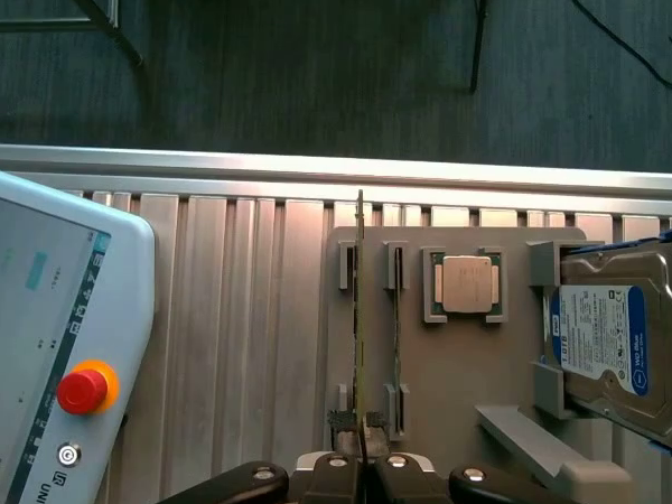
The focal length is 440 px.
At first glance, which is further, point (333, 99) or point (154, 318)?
point (333, 99)

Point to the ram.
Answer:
(361,315)

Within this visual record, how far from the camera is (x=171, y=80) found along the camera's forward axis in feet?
4.003

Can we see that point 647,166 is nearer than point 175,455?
No

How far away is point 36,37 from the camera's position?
122.7 cm

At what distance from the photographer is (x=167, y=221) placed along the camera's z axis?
1.181ft

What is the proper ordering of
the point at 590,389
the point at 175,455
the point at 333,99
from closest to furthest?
the point at 590,389 → the point at 175,455 → the point at 333,99

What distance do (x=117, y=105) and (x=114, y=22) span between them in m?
0.211

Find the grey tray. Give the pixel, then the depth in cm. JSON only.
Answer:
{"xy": [460, 394], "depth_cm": 34.2}

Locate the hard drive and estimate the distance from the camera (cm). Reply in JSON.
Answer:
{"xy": [613, 337], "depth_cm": 25.6}

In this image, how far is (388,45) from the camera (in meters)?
1.249

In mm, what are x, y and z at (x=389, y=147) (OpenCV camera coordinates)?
(147, -290, 1221)

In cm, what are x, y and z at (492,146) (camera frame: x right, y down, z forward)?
(43.7, -29.6, 122.9)

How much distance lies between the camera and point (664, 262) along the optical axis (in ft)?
0.714

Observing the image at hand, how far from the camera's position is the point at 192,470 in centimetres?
34.4

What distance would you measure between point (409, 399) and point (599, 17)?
144.1cm

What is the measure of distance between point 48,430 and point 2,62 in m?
1.329

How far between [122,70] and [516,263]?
1252 millimetres

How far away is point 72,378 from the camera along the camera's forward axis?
292mm

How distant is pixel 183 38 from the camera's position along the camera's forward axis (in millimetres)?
1233
